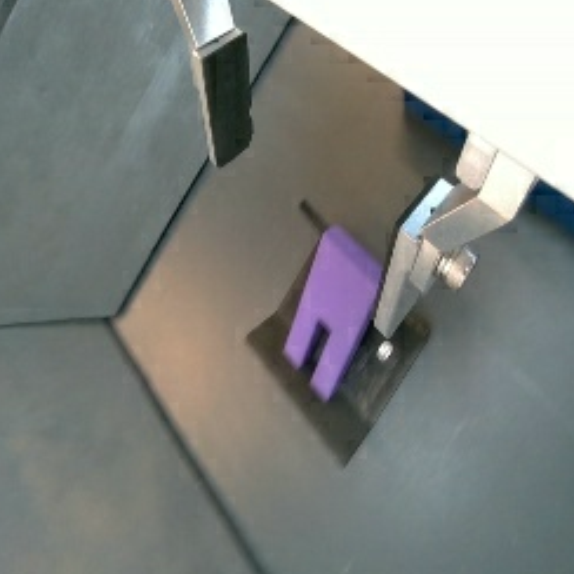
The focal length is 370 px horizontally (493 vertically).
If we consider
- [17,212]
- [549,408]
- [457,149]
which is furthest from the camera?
[17,212]

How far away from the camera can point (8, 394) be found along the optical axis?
0.372 meters

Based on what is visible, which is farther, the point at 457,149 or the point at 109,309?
the point at 109,309

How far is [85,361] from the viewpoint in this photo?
0.407 meters

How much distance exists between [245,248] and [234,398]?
0.117 meters

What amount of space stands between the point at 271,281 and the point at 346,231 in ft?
0.274

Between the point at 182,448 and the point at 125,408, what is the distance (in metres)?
0.068

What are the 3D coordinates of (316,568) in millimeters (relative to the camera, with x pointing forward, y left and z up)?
(325, -26, -188)

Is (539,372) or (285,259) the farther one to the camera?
(285,259)

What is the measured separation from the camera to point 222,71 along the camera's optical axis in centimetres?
14.2

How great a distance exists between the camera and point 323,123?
1.225ft

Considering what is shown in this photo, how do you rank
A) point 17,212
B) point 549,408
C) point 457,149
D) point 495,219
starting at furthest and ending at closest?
1. point 17,212
2. point 457,149
3. point 549,408
4. point 495,219

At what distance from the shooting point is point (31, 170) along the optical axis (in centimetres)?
37.7

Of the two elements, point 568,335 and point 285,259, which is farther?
point 285,259

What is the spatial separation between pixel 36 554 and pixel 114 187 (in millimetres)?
269

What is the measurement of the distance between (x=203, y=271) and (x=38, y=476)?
0.213m

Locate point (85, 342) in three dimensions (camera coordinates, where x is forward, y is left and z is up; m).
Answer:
(0.418, 0.231, -0.048)

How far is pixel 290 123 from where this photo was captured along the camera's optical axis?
38.6 centimetres

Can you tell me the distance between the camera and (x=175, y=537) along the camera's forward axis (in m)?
0.335

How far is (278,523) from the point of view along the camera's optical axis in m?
0.341

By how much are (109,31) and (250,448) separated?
339 millimetres

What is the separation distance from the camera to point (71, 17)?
35.0cm

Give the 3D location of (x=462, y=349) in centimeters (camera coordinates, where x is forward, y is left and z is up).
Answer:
(30.5, -14.6, -3.9)
